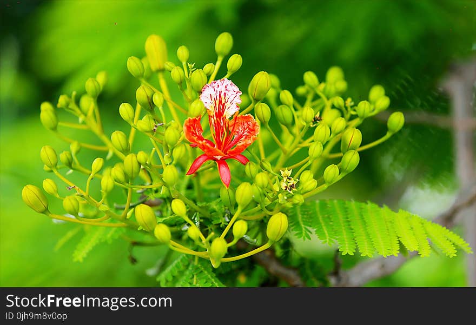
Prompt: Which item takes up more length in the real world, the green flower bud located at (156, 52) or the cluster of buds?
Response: the cluster of buds

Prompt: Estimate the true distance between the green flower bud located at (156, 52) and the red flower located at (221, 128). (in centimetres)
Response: about 12.3 centimeters

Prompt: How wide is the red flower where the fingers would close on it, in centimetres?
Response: about 6.3 centimeters

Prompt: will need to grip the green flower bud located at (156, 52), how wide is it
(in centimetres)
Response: about 2.0 centimeters

